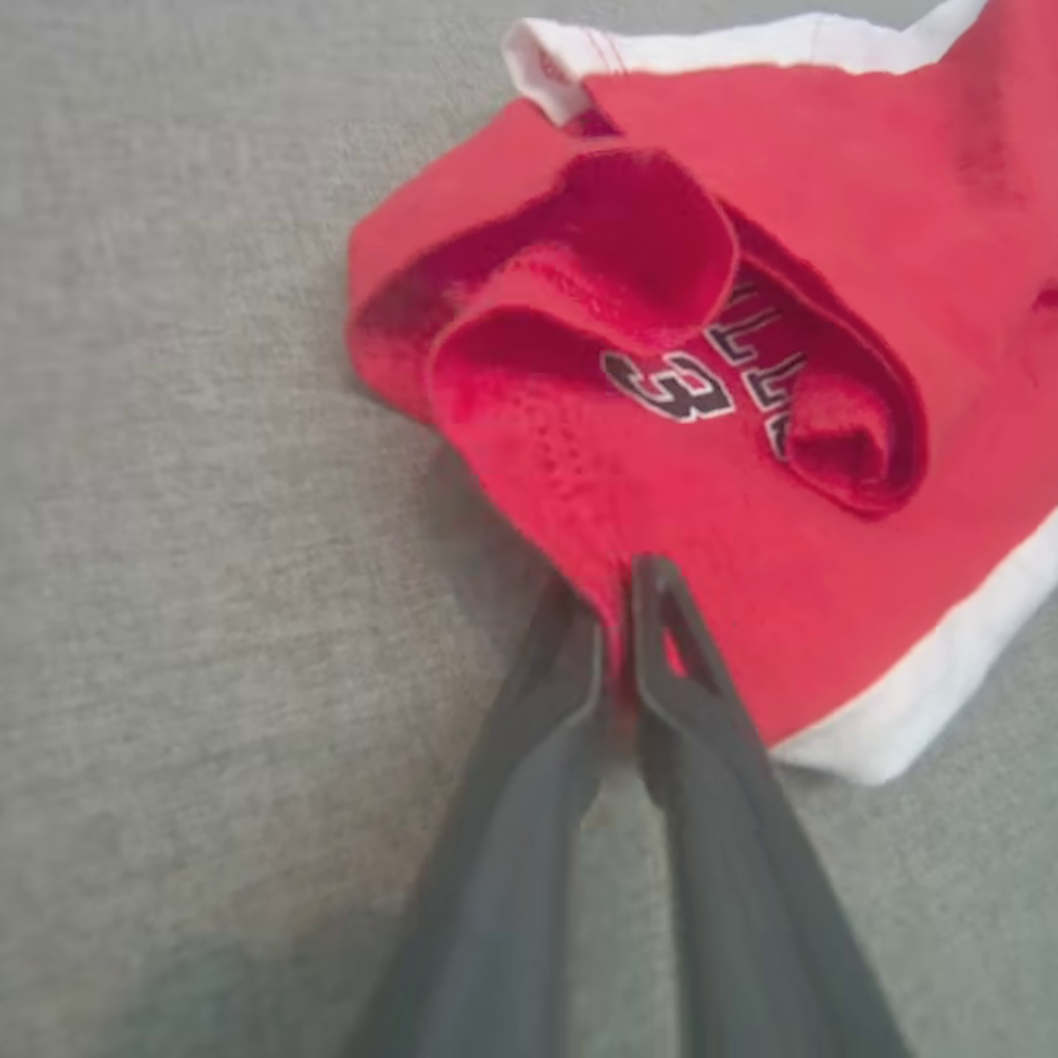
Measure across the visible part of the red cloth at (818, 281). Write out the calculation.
Real size ~ 12.0 cm
Endpoints: (670, 76), (1009, 547)
Size in the image = sqrt((1009 - 670)**2 + (547 - 76)**2) = 580 px
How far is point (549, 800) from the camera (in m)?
0.069
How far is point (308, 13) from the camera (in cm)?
16.7
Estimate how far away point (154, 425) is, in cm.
10.8
